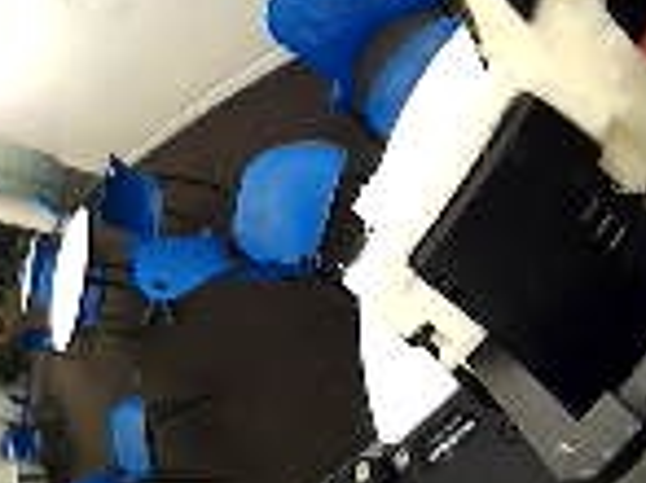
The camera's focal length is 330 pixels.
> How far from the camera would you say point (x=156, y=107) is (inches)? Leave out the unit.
101.9
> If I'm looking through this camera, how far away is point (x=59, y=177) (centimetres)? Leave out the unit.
381.0
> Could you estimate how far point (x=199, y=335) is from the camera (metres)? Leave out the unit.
1.983
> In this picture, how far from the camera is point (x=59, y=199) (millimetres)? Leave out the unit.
4180
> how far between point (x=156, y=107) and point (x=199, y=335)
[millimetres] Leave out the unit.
2049
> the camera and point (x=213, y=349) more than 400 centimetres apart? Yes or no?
no
